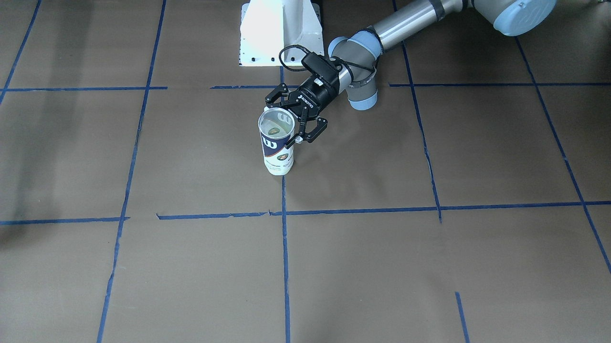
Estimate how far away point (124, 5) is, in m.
1.103
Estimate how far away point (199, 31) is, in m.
1.071
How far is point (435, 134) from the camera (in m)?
0.955
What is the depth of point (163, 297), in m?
0.744
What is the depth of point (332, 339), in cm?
72.1
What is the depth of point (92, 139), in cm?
89.0
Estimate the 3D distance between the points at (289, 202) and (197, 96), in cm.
42.7
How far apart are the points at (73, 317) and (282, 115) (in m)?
0.637
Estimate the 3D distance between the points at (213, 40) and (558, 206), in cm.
111.6
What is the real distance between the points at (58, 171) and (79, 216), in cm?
14.7
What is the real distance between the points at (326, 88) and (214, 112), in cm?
38.6
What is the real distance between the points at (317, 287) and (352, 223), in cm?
18.1
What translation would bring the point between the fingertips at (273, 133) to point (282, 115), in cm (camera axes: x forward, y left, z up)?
1.0, -1.9, 4.3
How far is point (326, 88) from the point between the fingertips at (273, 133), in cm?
15.1
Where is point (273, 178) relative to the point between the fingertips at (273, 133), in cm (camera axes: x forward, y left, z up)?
14.9, 1.4, -10.2
